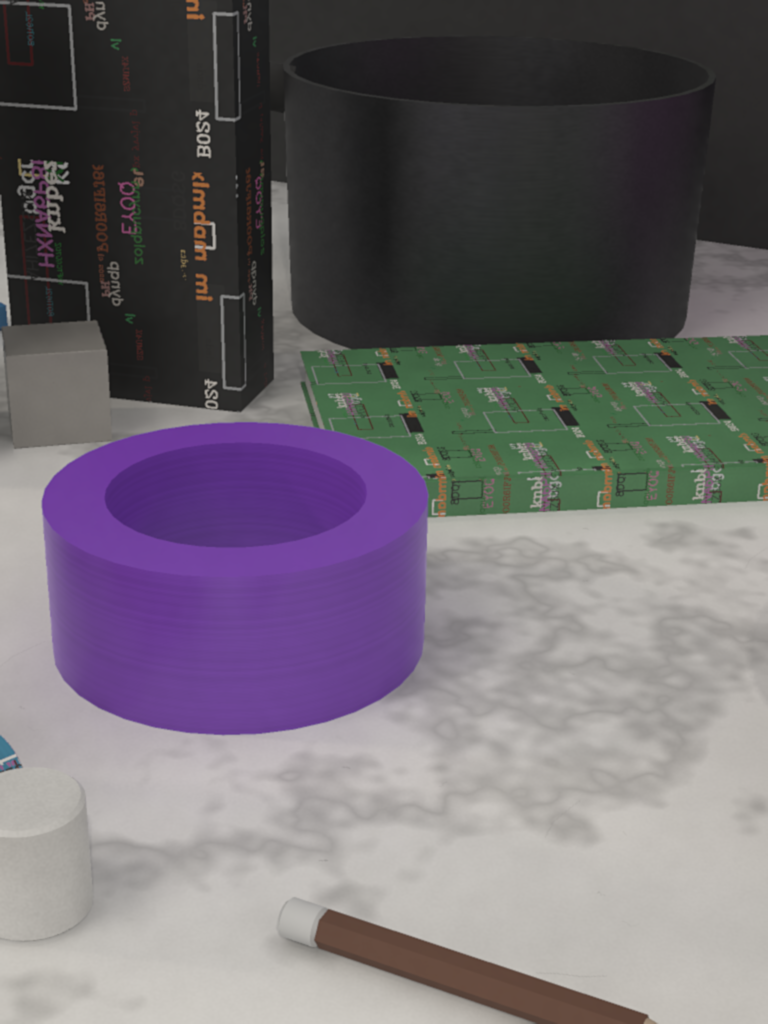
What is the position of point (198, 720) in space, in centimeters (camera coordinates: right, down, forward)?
(-5.0, 5.6, 44.3)

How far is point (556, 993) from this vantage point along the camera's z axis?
340mm

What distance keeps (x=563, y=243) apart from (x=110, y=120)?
0.648 ft

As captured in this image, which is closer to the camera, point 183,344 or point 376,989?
point 376,989

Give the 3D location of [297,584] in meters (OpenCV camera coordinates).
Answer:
(-0.023, 0.019, 0.430)

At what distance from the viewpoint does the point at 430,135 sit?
68.0 cm

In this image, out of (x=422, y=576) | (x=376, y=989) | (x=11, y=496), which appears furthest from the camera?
(x=11, y=496)

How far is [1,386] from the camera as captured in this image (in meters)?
0.69

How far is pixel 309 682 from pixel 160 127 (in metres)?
0.28

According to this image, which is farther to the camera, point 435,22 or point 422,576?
point 435,22

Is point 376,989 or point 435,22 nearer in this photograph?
point 376,989

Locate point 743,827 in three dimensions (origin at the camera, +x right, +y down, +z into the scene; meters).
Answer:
(0.090, 0.079, 0.409)

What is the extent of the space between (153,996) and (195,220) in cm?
36.3

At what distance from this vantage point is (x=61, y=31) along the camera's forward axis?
2.043 ft

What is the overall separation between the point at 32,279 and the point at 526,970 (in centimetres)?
40.5

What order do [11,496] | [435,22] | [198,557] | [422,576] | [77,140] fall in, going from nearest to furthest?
[198,557] < [422,576] < [11,496] < [77,140] < [435,22]

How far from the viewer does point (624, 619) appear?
0.51 metres

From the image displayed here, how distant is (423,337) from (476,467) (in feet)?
0.50

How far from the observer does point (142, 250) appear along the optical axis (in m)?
0.65

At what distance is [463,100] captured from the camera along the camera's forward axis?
0.86 metres

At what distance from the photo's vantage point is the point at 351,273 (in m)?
0.73

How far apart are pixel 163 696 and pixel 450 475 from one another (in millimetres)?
168

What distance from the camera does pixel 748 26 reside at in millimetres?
872
